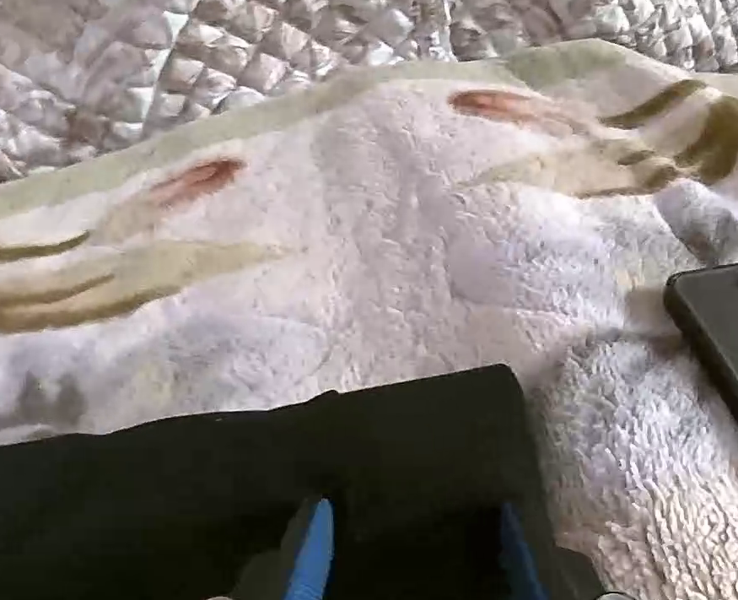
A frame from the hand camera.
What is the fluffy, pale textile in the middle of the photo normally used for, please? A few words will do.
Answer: Keeping warm or covering a bed
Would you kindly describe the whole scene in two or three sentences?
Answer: A fluffy, pale blanket with green, brown and reddish markings is spread out, with a shiny quilted fabric behind it. A large, dark, flat item lies across the bottom left, with the two blue tips of a gripper over it. At the right edge, part of a dark, flat object with a rounded corner can be seen.
i need the depth for the spot at (234, 86)
Report lengths in centimeters. Reply in plain English.
Answer: Approximately 39.2 centimeters.
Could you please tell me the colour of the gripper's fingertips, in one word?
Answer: Blue
The spot seen at (79, 513) is further than the spot at (503, 580) by how much? Report lengths in centimeters. Reply in plain English.
Answer: Just about 2.4 centimeters.
Depth estimate for the spot at (522, 108), please. Report lengths in centimeters. Reply in plain English.
Answer: That's 28.6 centimeters.
